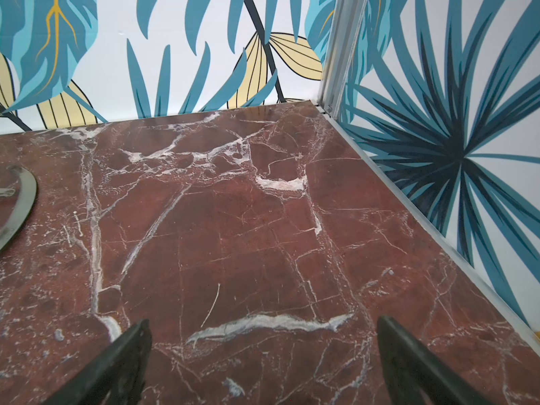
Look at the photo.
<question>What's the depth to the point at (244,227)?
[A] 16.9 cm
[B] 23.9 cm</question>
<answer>[B]</answer>
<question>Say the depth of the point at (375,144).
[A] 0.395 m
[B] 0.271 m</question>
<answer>[A]</answer>
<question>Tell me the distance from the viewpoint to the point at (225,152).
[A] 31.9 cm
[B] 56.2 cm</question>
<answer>[A]</answer>
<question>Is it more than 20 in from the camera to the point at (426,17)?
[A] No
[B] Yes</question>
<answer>[A]</answer>
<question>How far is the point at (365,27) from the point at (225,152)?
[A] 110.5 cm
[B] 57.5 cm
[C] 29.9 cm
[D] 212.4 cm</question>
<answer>[C]</answer>
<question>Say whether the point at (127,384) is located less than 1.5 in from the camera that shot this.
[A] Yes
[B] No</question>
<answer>[B]</answer>
